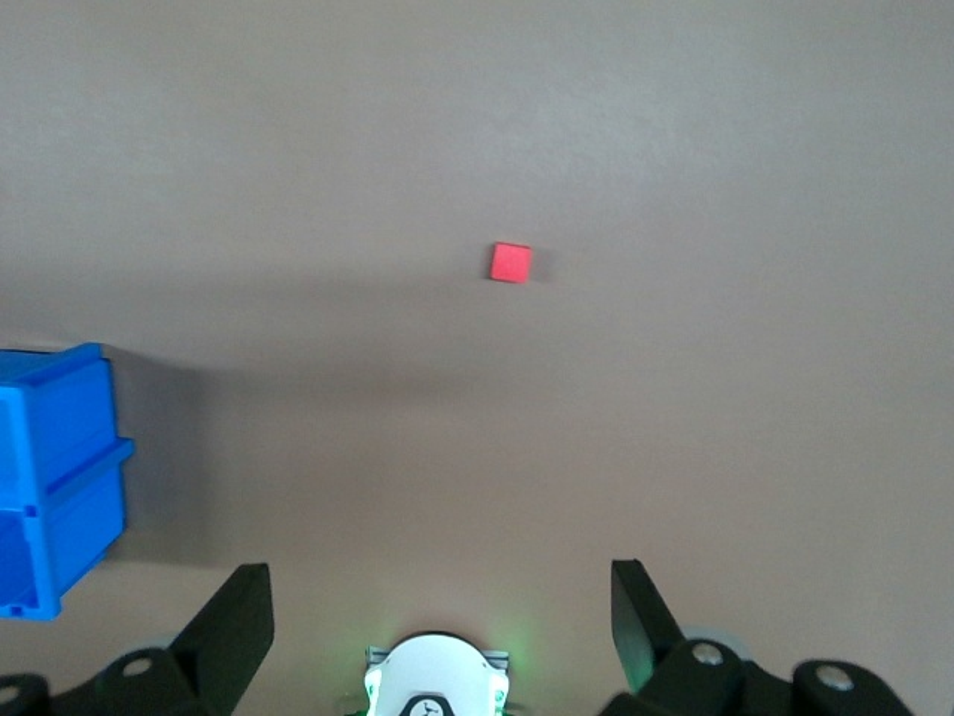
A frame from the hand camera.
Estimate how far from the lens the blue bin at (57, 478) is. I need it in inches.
22.6 in

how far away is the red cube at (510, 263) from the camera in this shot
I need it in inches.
23.6 in

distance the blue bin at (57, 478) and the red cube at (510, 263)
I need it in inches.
20.0 in

